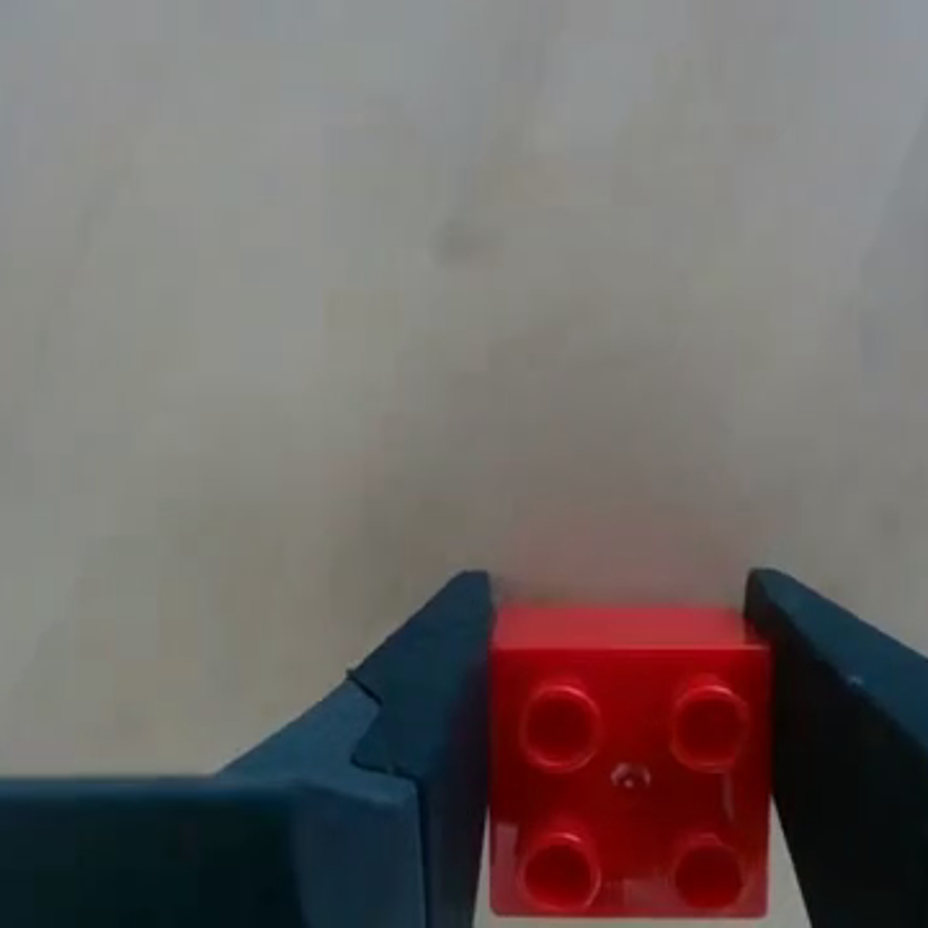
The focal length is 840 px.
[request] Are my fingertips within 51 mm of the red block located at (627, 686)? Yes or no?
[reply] yes
